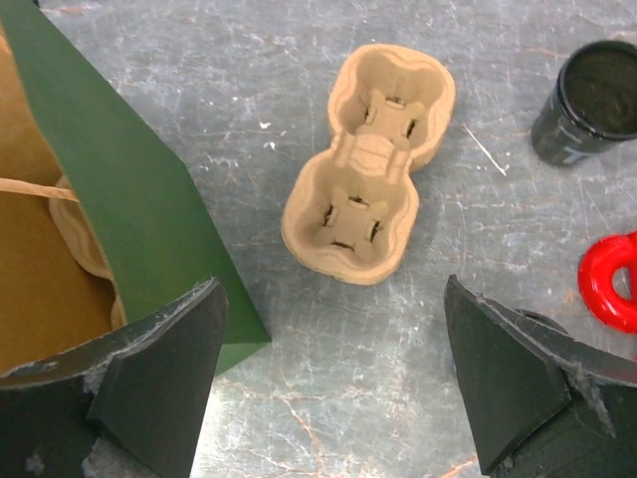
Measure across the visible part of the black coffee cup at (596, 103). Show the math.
Real span ≈ 8.6 cm
Edges: (575, 51), (614, 146)
Apparent span = √((614 − 575)² + (146 − 51)²) = 103 px
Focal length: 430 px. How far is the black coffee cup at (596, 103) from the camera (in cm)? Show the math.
Depth = focal length × real span ÷ apparent span = 430 × 8.6 ÷ 103 = 35.9 cm
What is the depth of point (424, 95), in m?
0.41
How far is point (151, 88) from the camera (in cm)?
47.3
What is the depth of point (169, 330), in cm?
9.9
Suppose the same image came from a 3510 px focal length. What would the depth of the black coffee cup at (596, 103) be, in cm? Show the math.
Depth = focal length × real span ÷ apparent span = 3510 × 8.6 ÷ 103 = 293.1 cm
